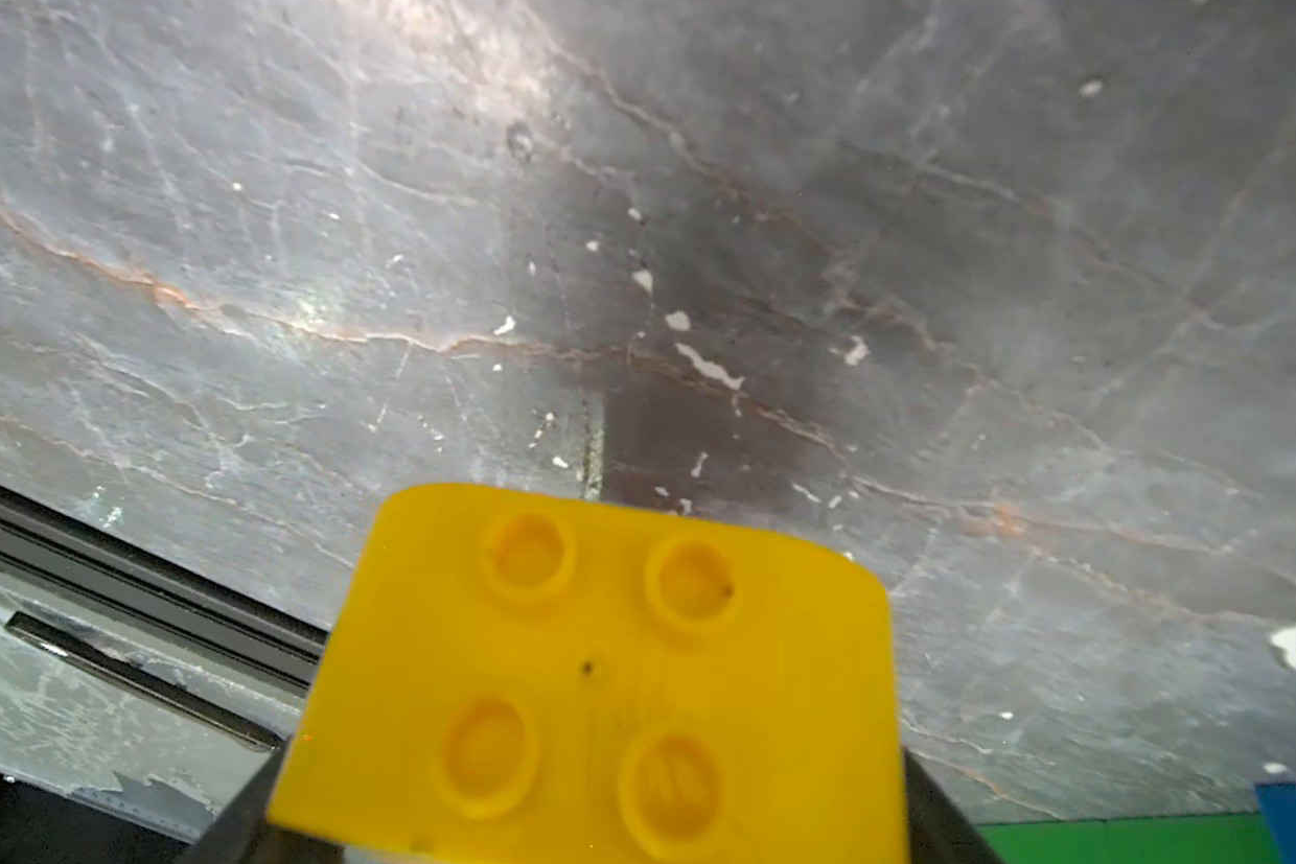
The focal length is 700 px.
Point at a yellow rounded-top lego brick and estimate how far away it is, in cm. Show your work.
Position in the image: (599, 719)
Opposite edges: (326, 649), (901, 772)
Apparent span = sqrt((901 - 326)^2 + (772 - 649)^2) = 588 px
Actual span: about 5.7 cm
Distance from the camera = focal length * actual span / apparent span = 700 * 5.7 / 588 = 6.8 cm
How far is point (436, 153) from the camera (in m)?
0.102
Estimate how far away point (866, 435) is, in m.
0.121
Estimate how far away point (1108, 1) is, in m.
0.073
